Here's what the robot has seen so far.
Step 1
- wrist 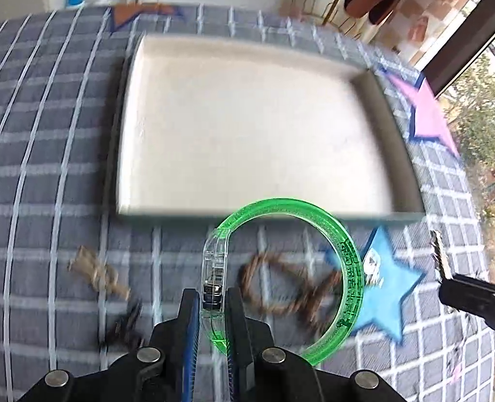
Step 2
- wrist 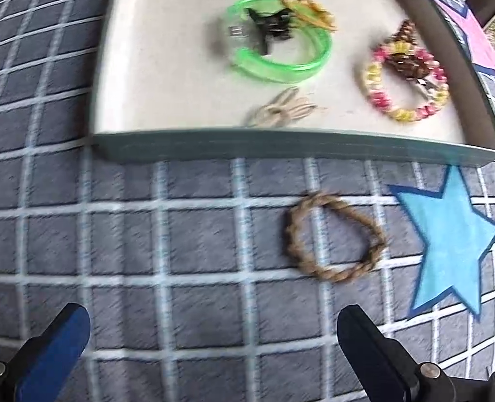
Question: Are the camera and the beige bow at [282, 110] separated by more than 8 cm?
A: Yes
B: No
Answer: A: Yes

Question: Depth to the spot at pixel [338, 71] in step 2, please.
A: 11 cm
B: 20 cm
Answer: B: 20 cm

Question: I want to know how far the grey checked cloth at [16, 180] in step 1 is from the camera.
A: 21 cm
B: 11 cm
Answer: A: 21 cm

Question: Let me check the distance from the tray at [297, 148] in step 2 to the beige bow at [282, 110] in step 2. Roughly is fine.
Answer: 3 cm

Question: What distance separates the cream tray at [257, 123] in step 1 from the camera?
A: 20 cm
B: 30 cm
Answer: B: 30 cm

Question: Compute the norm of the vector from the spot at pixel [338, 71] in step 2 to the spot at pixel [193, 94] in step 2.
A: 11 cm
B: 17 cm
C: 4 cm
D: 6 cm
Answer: A: 11 cm

